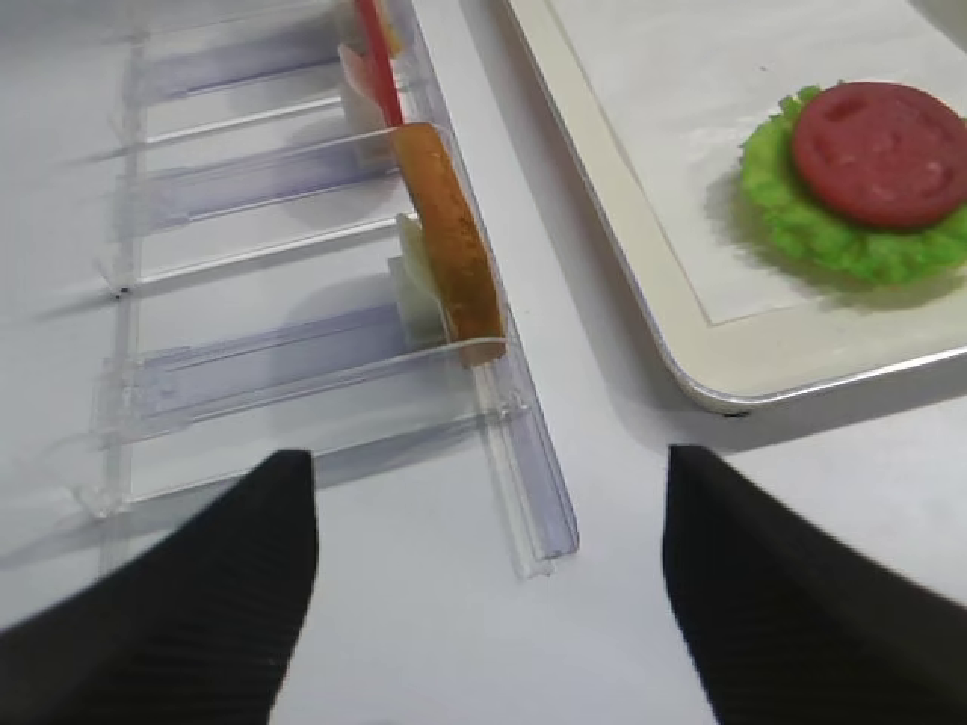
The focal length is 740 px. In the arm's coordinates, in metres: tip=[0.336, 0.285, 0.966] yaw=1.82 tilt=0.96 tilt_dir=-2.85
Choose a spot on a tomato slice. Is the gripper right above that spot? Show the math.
Tomato slice: at (878, 147)
Where the gripper would land: (513, 672)
Gap right in the image ≈ 0.173 m
Gap up in the image ≈ 0.213 m
Image right, in the arm's axes = (cos(yaw), sin(yaw)) = (cos(1.82), sin(1.82)) = (-0.247, 0.969)
Image up, in the arm's axes = (-sin(yaw), cos(yaw)) = (-0.969, -0.247)
Move = gap right · image right + gap up · image up = 0.173 · (-0.247, 0.969) + 0.213 · (-0.969, -0.247) = (-0.249, 0.115) m
Goal = tip + move = (0.336, 0.285) + (-0.249, 0.115) = (0.087, 0.400) m
Length of the move = √((-0.249)² + 0.115²) = 0.274 m
Lined up (within 0.02 m)? 0.274 ≥ 0.02, so no
